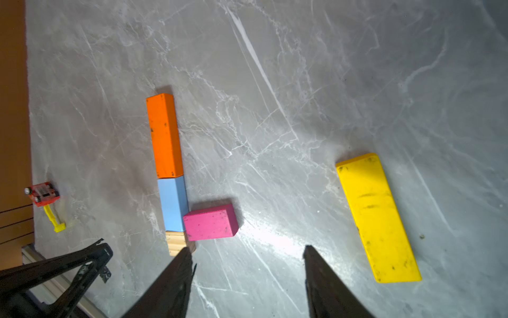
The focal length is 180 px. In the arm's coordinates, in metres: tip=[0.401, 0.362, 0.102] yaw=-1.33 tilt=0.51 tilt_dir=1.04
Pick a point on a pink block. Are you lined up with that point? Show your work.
Pink block: at (209, 223)
Where the gripper would land: (282, 201)
Error right in the image ≈ -0.076 m
Error up in the image ≈ -0.030 m
Image right, in the arm's axes = (cos(yaw), sin(yaw)) = (cos(-1.33), sin(-1.33)) = (0.238, -0.971)
Image up, in the arm's axes = (-sin(yaw), cos(yaw)) = (0.971, 0.238)
Move = error right × image right + error up × image up = -0.076 × (0.238, -0.971) + (-0.030) × (0.971, 0.238) = (-0.047, 0.067) m
New position = tip + move = (0.401, 0.362) + (-0.047, 0.067) = (0.354, 0.429) m
Distance to move = √((-0.047)² + 0.067²) = 0.082 m
Lined up (within 0.02 m)? 0.082 ≥ 0.02, so no
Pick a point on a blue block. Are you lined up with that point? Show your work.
Blue block: at (172, 192)
Where the gripper would land: (282, 201)
Error right in the image ≈ -0.127 m
Error up in the image ≈ -0.004 m
Image right, in the arm's axes = (cos(yaw), sin(yaw)) = (cos(-1.33), sin(-1.33)) = (0.238, -0.971)
Image up, in the arm's axes = (-sin(yaw), cos(yaw)) = (0.971, 0.238)
Move = error right × image right + error up × image up = -0.127 × (0.238, -0.971) + (-0.004) × (0.971, 0.238) = (-0.034, 0.122) m
New position = tip + move = (0.401, 0.362) + (-0.034, 0.122) = (0.367, 0.484) m
Distance to move = √((-0.034)² + 0.122²) = 0.127 m
Lined up (within 0.02 m)? 0.127 ≥ 0.02, so no
